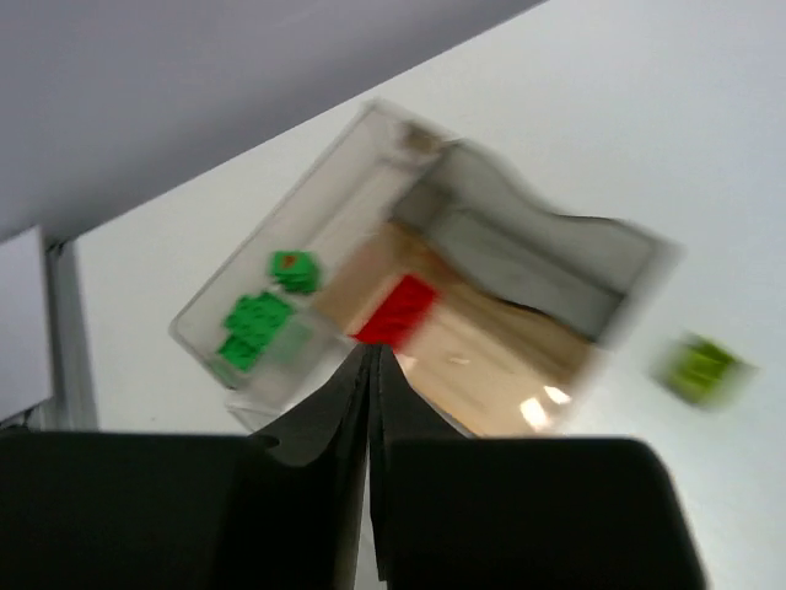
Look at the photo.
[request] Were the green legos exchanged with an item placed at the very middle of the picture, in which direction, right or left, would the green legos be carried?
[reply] right
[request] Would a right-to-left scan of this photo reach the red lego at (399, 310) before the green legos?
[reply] yes
